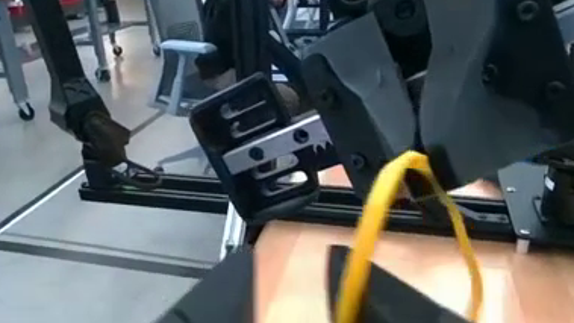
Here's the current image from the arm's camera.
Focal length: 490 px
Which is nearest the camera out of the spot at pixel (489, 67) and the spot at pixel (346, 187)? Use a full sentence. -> Looking at the spot at pixel (489, 67) and the spot at pixel (346, 187), the camera sits closer to the spot at pixel (489, 67).
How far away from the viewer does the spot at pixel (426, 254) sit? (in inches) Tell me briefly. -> The depth of the spot at pixel (426, 254) is 22.1 inches.
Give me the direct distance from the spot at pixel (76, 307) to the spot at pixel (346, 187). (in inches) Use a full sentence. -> The distance of the spot at pixel (76, 307) from the spot at pixel (346, 187) is about 56.9 inches.
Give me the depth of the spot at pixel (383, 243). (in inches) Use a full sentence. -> The spot at pixel (383, 243) is at a depth of 23.0 inches.
